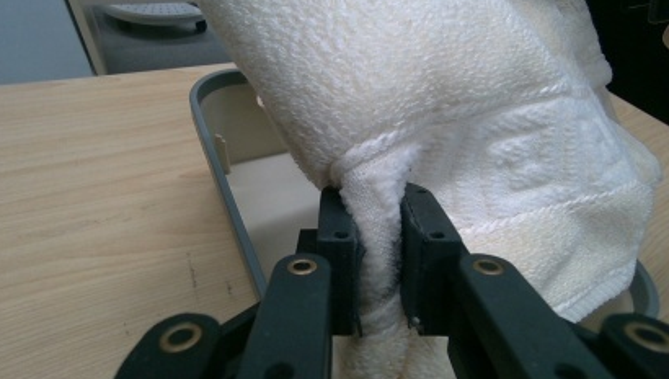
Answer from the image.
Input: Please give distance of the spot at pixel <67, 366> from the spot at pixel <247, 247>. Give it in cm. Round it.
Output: It comes to 14 centimeters.
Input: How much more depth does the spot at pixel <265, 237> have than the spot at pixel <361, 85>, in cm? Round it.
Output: The gap is 19 centimeters.
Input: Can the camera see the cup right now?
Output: No
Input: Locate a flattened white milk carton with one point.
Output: I can't tell, because I don't see any flattened white milk carton.
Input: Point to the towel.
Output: <480, 134>
